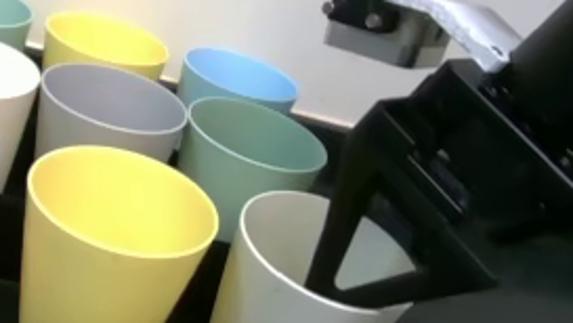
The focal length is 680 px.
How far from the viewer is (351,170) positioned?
0.794 feet

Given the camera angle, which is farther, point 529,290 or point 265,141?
point 529,290

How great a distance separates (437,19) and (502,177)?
72 millimetres

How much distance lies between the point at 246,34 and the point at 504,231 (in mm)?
402

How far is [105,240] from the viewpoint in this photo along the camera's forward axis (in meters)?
0.319

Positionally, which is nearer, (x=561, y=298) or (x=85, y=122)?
(x=85, y=122)

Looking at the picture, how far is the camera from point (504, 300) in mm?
563

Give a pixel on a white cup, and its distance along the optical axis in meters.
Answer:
(299, 298), 0.275 meters

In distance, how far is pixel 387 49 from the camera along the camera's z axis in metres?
0.282

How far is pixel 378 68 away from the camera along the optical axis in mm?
646

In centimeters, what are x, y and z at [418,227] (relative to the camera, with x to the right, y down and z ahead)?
(4.0, 2.2, 22.8)

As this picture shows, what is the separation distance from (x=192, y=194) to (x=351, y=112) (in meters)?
0.372

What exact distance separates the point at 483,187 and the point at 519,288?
0.394 m

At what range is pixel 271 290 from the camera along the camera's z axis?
0.282 meters

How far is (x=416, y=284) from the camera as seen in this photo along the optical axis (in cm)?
24.9

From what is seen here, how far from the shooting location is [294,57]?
2.042ft

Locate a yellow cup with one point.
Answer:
(112, 244)

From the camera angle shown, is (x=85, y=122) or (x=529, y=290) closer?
(x=85, y=122)

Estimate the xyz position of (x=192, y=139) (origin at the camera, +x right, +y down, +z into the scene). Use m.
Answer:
(-0.053, -0.012, 0.378)
